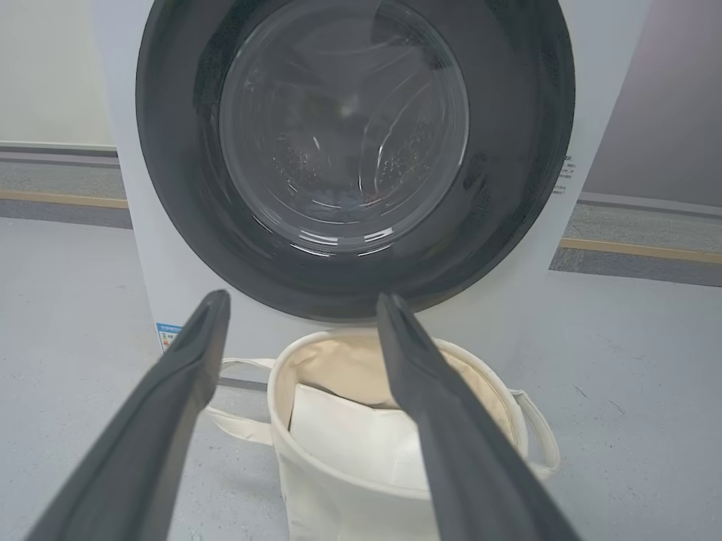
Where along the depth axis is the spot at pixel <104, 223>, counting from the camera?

1.266 m

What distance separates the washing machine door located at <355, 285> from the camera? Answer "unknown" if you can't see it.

0.513 m

